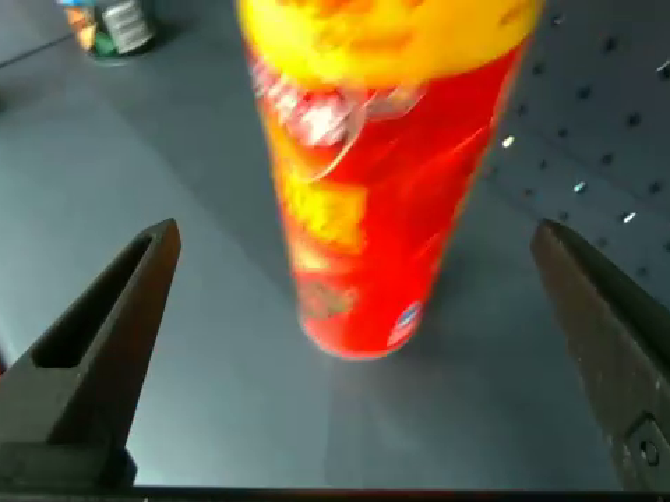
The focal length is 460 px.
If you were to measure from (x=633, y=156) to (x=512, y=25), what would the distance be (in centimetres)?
18.0

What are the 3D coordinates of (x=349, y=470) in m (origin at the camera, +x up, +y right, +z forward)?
(-0.102, 0.007, 0.213)

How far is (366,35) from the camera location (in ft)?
0.273

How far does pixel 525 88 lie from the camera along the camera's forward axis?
0.256 m

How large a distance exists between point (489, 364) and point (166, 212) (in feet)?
0.699

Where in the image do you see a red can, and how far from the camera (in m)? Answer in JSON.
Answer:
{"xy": [377, 209], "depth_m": 0.127}

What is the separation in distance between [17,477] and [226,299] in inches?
7.95

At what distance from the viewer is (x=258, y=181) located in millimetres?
310

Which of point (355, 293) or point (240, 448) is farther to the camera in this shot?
point (240, 448)

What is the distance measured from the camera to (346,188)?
0.120m

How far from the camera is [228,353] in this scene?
24.3 centimetres

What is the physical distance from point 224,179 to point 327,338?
5.66 inches

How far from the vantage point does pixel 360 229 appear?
135 millimetres

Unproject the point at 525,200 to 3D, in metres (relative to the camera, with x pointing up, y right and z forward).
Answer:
(0.032, 0.119, 0.291)

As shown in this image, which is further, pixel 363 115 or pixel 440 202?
pixel 440 202

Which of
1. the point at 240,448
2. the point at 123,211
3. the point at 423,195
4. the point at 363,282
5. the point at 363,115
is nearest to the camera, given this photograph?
the point at 363,115

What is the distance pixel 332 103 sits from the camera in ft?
0.320

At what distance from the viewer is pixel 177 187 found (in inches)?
12.09
